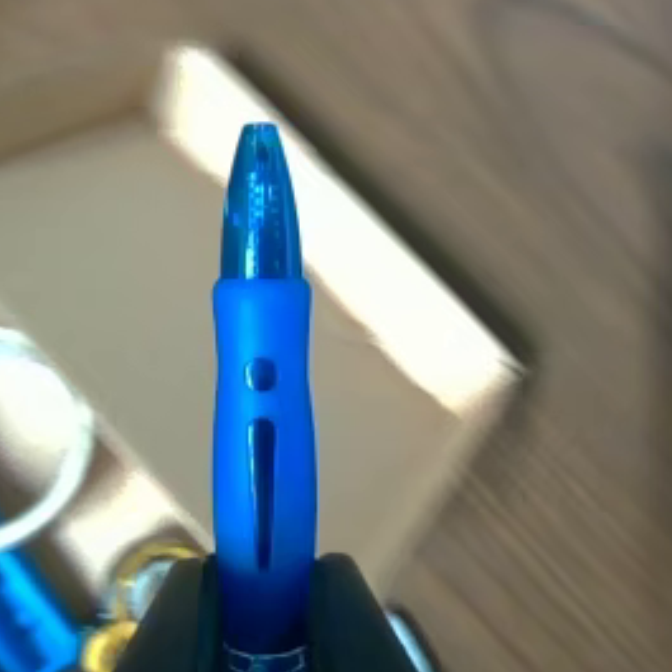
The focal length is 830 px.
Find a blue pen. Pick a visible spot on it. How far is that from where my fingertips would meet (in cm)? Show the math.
Where the fingertips would meet: at (269, 618), depth: about 9.5 cm
Blue pen: at (264, 450), depth: about 8.7 cm
Forward = object depth - fingertip depth = 8.7 - 9.5 = -0.8 cm
Right of the fingertips: about 0.0 cm
Down from the fingertips: about -2.1 cm
Distance = sqrt(forward^2 + right^2 + down^2) = sqrt((-0.8)^2 + 0.0^2 + (-2.1)^2) = 2.2 cm
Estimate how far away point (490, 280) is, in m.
0.374
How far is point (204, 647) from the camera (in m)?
0.074
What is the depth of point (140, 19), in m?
0.387
